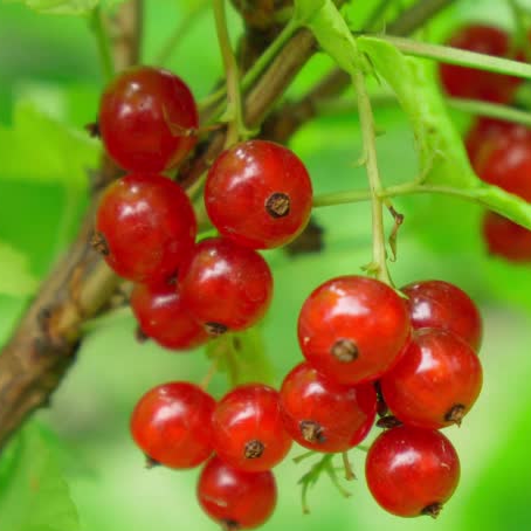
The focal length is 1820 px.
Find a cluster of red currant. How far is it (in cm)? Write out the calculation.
Pixel: (233, 292)
Edges: (102, 100), (434, 512)
Span in the image = sqrt((434 - 102)**2 + (512 - 100)**2) = 529 px
Real span ~ 4.6 cm
Depth = focal length * real span / span in the image = 1820 * 4.6 / 529 = 15.8 cm
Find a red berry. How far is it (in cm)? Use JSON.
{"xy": [352, 329], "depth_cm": 14.5}
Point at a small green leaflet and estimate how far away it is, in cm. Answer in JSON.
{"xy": [471, 187], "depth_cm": 14.1}
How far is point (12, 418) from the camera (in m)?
0.180
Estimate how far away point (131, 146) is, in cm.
16.2
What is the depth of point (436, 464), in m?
0.154
